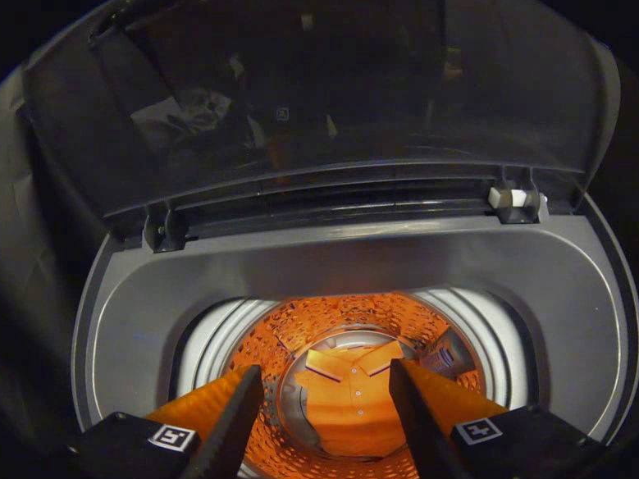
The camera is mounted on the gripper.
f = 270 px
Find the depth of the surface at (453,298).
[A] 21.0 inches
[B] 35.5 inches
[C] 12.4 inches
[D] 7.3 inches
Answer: [D]
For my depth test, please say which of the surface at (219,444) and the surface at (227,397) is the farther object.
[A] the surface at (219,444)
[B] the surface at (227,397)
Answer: [B]
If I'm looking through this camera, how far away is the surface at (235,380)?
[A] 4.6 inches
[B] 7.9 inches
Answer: [A]
